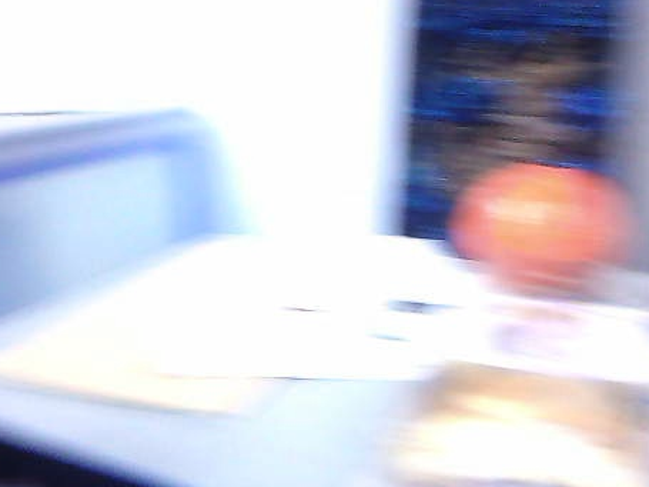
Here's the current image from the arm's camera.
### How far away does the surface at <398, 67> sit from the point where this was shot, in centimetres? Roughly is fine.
65cm.

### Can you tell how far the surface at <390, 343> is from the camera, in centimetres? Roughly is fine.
33cm.

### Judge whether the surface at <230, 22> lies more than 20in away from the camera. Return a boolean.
True

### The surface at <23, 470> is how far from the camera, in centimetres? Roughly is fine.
25cm.

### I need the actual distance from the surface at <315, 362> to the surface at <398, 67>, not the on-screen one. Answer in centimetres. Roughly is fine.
42cm.

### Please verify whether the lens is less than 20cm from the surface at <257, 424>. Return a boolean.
False

